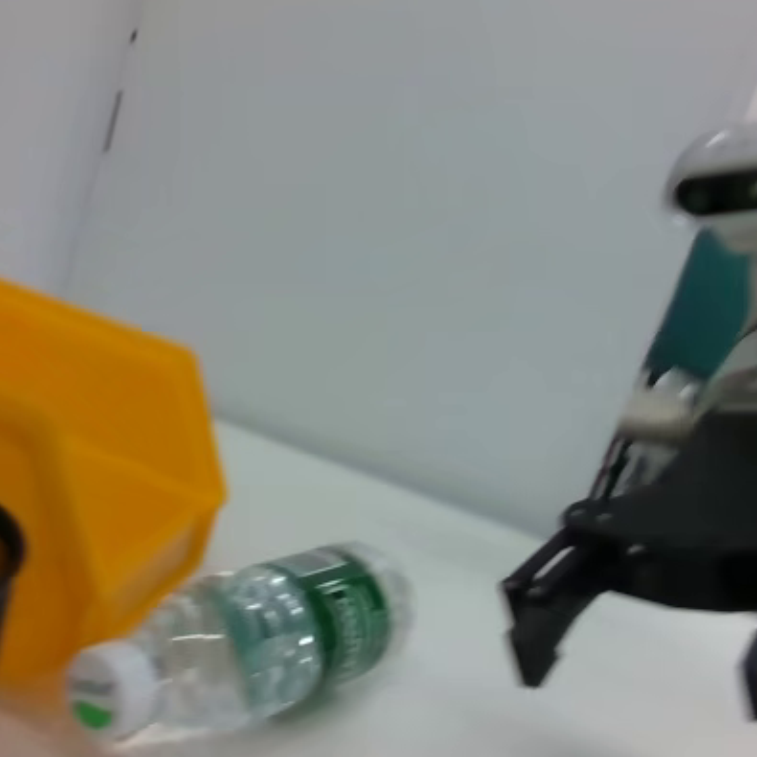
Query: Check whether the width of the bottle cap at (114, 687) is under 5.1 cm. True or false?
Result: true
